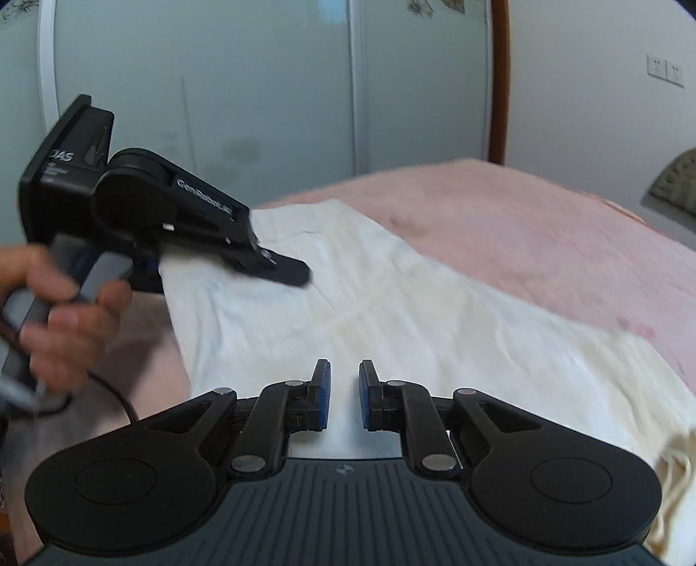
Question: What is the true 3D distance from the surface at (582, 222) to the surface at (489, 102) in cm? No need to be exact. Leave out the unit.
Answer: 115

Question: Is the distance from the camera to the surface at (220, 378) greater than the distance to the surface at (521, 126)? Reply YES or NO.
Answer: NO.

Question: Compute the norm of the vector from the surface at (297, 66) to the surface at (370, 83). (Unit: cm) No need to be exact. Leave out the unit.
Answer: 25

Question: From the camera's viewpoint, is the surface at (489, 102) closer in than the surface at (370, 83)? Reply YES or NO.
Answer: NO.

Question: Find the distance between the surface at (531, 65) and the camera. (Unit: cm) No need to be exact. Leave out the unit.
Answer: 97

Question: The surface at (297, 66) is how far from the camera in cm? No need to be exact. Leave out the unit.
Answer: 65

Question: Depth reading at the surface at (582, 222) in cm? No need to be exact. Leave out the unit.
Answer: 35

